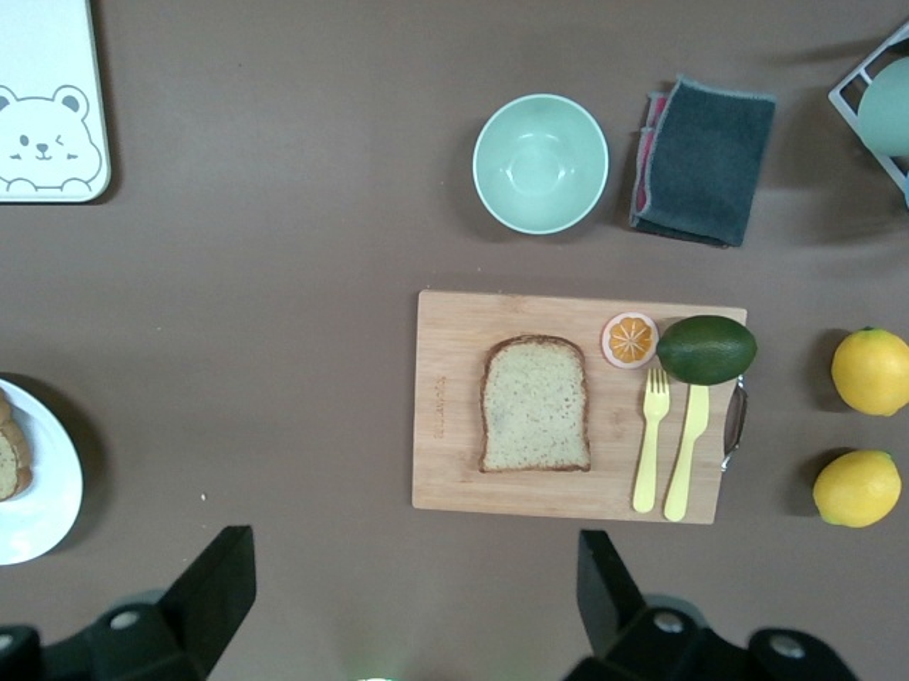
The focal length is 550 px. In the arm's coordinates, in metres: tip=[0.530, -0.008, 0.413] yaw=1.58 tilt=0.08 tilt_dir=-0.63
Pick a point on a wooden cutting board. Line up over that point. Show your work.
Wooden cutting board: at (459, 325)
Going straight down, the gripper lands at: (461, 331)
Offset right in the image: about -0.002 m
Offset up in the image: about 0.006 m
Image right, in the arm's axes = (cos(yaw), sin(yaw)) = (cos(1.58), sin(1.58)) = (-0.009, 1.000)
Image up, in the arm's axes = (-sin(yaw), cos(yaw)) = (-1.000, -0.009)
Move = offset right * image right + offset up * image up = -0.002 * (-0.009, 1.000) + 0.006 * (-1.000, -0.009) = (-0.006, -0.002) m
Target = tip + move = (0.530, -0.008) + (-0.006, -0.002) = (0.524, -0.010) m
Length of the move = sqrt((-0.006)^2 + (-0.002)^2) = 0.006 m
Already lined up (within 0.02 m)? 0.006 < 0.02, so yes
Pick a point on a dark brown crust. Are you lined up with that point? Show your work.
Dark brown crust: at (529, 339)
Going straight down, the gripper lands at: (461, 331)
Offset right in the image: about 0.068 m
Offset up in the image: about -0.008 m
Image right, in the arm's axes = (cos(yaw), sin(yaw)) = (cos(1.58), sin(1.58)) = (-0.009, 1.000)
Image up, in the arm's axes = (-sin(yaw), cos(yaw)) = (-1.000, -0.009)
Move = offset right * image right + offset up * image up = 0.068 * (-0.009, 1.000) + (-0.008) * (-1.000, -0.009) = (0.007, 0.068) m
Target = tip + move = (0.530, -0.008) + (0.007, 0.068) = (0.537, 0.060) m
Length of the move = sqrt(0.007^2 + 0.068^2) = 0.068 m
Lined up (within 0.02 m)? 0.068 >= 0.02, so no
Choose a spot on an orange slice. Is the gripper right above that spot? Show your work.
Orange slice: at (629, 334)
Going straight down, the gripper lands at: (461, 331)
Offset right in the image: about 0.169 m
Offset up in the image: about -0.004 m
Image right, in the arm's axes = (cos(yaw), sin(yaw)) = (cos(1.58), sin(1.58)) = (-0.009, 1.000)
Image up, in the arm's axes = (-sin(yaw), cos(yaw)) = (-1.000, -0.009)
Move = offset right * image right + offset up * image up = 0.169 * (-0.009, 1.000) + (-0.004) * (-1.000, -0.009) = (0.002, 0.169) m
Target = tip + move = (0.530, -0.008) + (0.002, 0.169) = (0.532, 0.161) m
Length of the move = sqrt(0.002^2 + 0.169^2) = 0.169 m
Lined up (within 0.02 m)? 0.169 >= 0.02, so no
